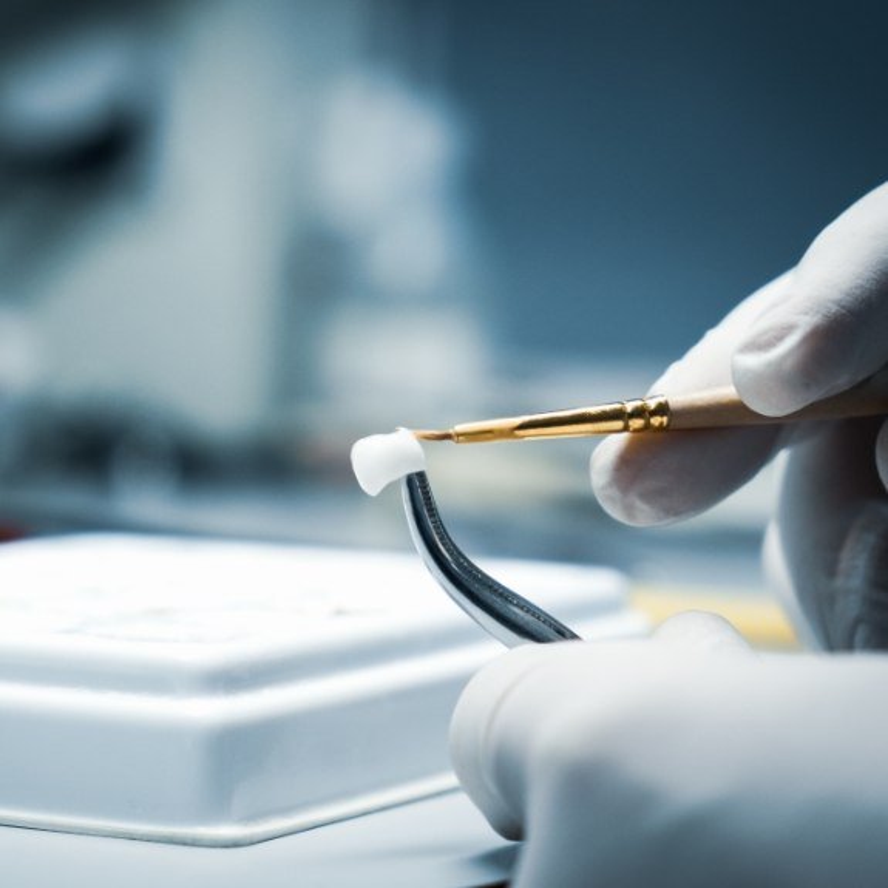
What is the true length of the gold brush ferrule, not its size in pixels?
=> 3.0cm.
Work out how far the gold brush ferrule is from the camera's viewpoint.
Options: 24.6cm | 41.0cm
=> 24.6cm
